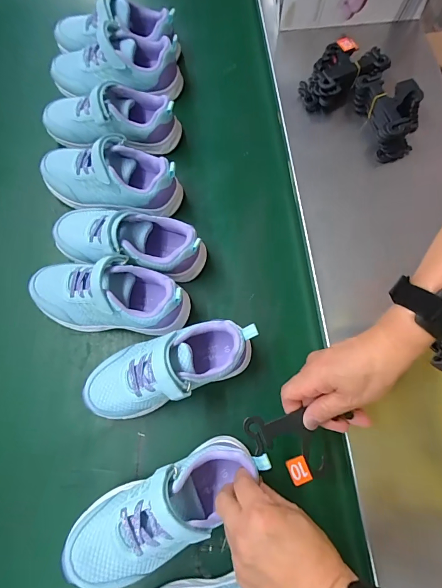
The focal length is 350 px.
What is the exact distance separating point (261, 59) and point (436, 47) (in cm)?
115.0

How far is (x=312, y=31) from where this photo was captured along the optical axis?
0.56 metres

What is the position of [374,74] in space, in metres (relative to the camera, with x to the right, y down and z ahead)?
(0.212, -0.304, 0.488)

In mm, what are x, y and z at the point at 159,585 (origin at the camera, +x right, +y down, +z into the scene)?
(-63, 297, 360)

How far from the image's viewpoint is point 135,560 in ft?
1.00

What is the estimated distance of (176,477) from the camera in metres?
0.32

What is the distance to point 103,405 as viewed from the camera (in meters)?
0.37

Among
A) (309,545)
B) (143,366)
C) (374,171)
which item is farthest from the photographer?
(374,171)

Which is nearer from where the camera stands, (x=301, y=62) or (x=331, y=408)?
(x=331, y=408)

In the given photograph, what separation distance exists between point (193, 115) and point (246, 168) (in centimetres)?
12.7

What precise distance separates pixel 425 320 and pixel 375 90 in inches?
14.23

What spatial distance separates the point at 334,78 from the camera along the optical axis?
0.48 metres

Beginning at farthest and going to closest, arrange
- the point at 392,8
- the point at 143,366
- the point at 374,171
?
1. the point at 392,8
2. the point at 374,171
3. the point at 143,366

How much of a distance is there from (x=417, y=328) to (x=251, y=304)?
19.7cm

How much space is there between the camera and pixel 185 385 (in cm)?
34.7

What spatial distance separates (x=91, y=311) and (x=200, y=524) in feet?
0.80

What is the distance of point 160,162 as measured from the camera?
444 millimetres

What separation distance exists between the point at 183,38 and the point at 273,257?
42.6cm

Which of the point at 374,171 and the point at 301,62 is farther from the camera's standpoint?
the point at 301,62

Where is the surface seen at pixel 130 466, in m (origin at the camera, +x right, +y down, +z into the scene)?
(-0.100, 0.192, 0.392)

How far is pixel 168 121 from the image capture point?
47.3 centimetres

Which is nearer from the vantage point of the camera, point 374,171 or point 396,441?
point 396,441

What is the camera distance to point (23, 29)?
2.261 ft
